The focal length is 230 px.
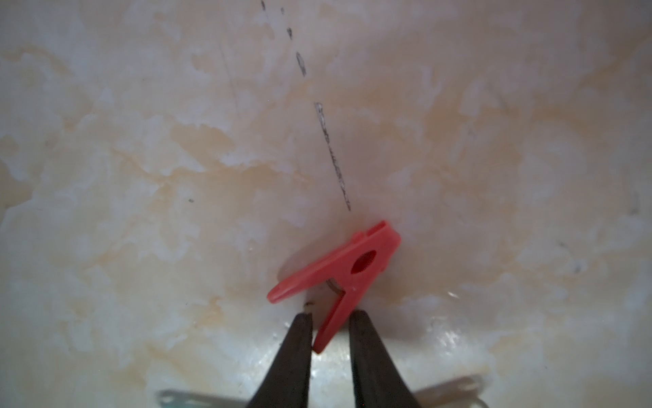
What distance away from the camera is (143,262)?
0.108m

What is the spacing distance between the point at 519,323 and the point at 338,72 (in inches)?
4.60

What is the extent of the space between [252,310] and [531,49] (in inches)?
5.74

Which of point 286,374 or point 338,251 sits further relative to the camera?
point 338,251

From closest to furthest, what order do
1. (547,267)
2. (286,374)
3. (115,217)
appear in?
(286,374), (547,267), (115,217)

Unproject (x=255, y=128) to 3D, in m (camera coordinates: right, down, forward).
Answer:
(-0.030, -0.029, 0.096)

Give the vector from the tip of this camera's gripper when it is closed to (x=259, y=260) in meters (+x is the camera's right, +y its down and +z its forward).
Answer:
(-0.034, -0.027, 0.007)

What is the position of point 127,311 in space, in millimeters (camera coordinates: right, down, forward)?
(-98, 50, 112)

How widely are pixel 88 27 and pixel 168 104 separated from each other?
1.89 inches

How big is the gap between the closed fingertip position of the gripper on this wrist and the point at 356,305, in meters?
0.013

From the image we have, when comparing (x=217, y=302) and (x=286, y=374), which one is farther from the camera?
(x=217, y=302)

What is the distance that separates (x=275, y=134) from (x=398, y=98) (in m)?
0.051

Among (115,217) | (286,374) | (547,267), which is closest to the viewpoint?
(286,374)

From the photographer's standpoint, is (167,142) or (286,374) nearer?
(286,374)

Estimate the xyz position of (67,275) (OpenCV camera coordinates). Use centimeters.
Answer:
(-12.9, 3.4, 11.4)

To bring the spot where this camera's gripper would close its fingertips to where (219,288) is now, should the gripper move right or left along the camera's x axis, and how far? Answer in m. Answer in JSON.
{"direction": "left", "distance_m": 0.054}

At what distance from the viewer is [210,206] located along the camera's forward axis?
0.332 ft

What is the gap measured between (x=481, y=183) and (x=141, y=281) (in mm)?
156

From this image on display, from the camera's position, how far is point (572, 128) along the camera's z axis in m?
0.082

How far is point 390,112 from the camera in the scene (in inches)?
3.50

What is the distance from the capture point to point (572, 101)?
0.081 m

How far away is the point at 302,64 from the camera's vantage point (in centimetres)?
9.1

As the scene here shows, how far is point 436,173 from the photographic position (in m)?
0.089

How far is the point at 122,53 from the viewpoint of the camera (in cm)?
9.9

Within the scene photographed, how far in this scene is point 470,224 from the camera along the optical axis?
3.51 inches

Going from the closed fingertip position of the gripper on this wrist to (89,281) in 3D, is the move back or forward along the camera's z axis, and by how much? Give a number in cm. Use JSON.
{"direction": "forward", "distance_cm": 1.8}

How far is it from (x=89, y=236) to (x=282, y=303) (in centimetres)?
9.9
